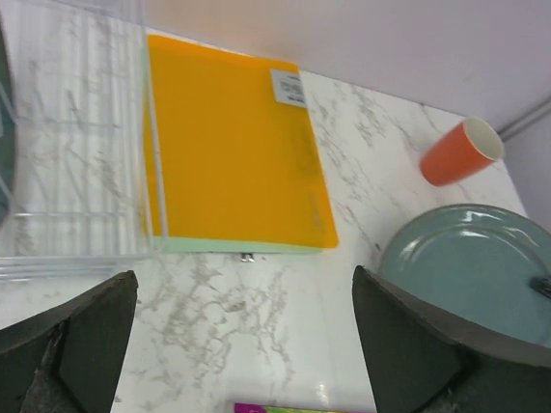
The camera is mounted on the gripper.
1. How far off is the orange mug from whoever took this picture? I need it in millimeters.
555 millimeters
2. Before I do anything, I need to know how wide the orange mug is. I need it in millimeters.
75 millimeters
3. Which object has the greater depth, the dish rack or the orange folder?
The orange folder
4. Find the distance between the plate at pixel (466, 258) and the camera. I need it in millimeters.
479 millimeters
